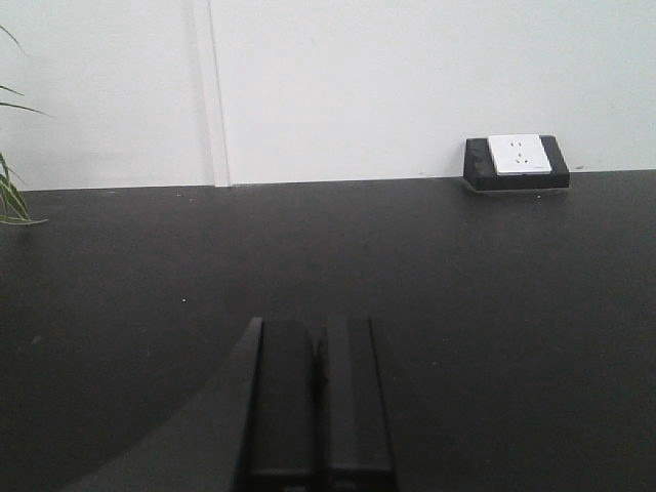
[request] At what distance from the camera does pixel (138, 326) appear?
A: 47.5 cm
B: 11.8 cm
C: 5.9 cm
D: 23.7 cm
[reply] A
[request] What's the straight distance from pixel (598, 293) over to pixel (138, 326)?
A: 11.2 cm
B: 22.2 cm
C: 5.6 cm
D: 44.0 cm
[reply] D
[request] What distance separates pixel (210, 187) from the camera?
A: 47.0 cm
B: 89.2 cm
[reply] B
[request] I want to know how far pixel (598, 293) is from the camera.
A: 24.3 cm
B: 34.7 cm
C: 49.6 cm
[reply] C
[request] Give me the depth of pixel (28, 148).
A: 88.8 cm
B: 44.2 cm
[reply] A
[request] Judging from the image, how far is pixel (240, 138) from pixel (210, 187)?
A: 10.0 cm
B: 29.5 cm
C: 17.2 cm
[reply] A
